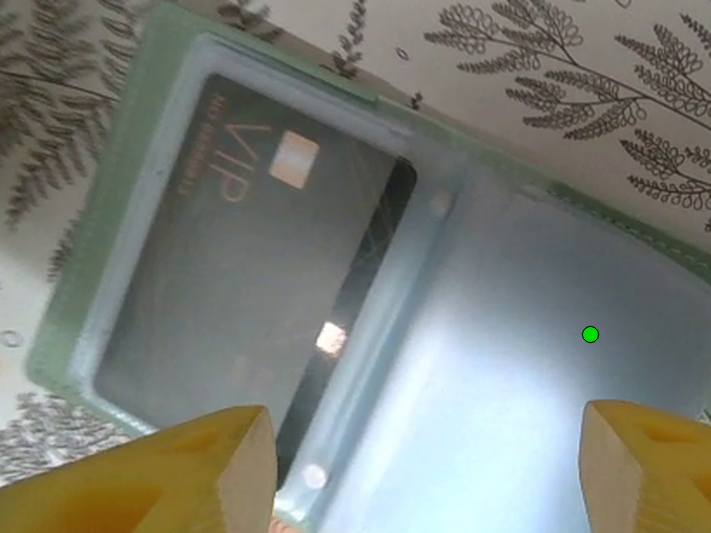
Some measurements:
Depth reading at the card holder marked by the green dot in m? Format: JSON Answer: {"answer_m": 0.14}
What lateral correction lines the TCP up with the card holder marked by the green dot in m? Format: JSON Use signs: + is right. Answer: {"right_m": 0.03}
